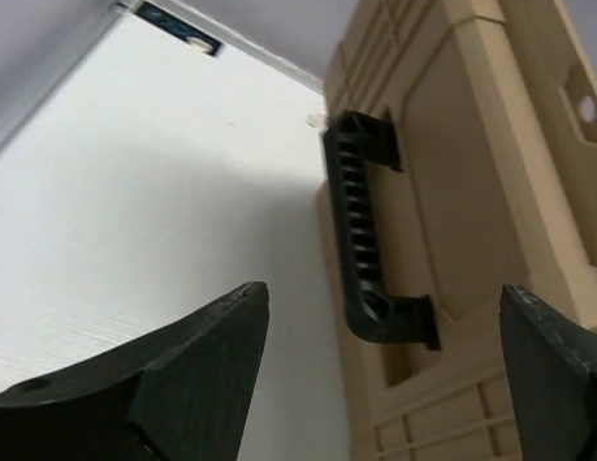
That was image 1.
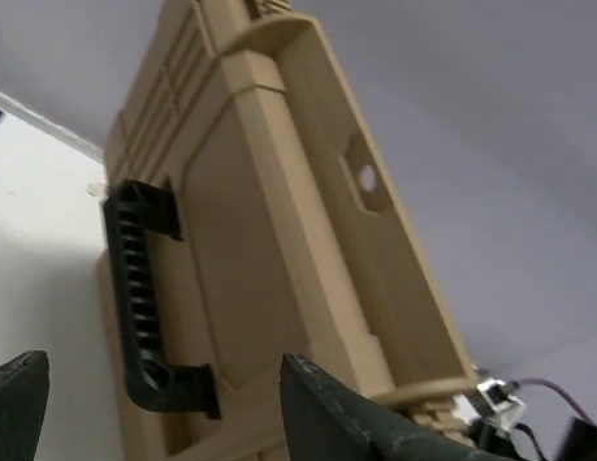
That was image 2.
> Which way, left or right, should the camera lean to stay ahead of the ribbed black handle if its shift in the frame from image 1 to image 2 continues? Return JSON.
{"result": "left"}
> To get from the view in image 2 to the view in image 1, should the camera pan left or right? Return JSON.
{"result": "left"}
